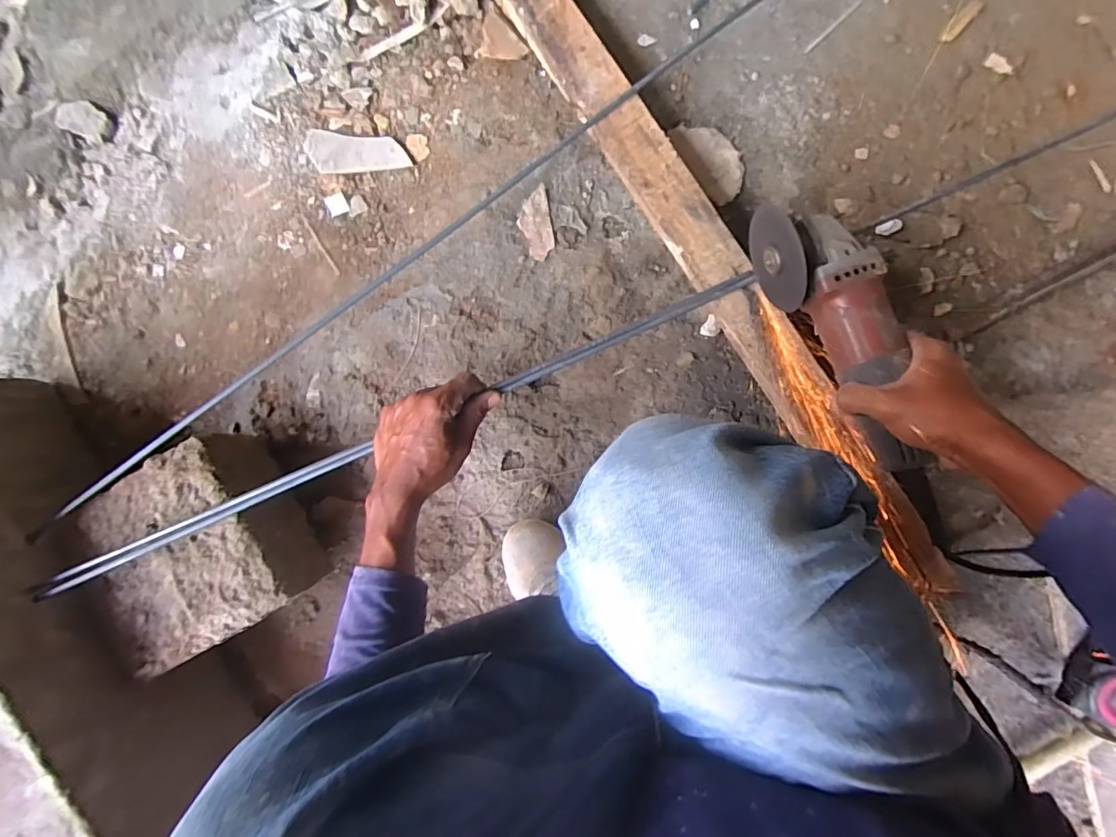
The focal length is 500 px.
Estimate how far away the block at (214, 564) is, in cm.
57.6
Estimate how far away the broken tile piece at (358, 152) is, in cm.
60.5
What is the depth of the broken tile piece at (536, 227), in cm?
59.6
